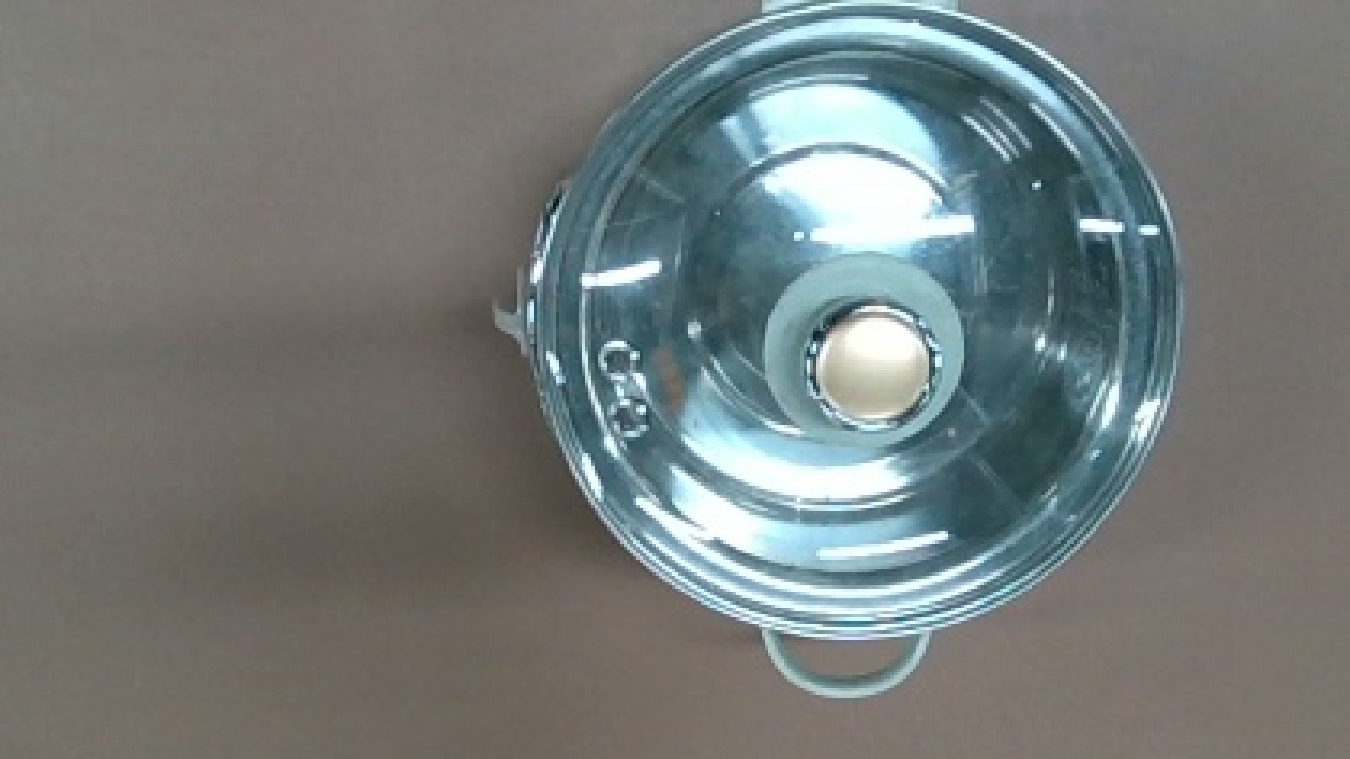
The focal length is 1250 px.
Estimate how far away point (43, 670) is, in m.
0.636
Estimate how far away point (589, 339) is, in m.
0.481
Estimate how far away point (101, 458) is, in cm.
61.2
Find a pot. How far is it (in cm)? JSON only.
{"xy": [863, 361], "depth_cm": 41.1}
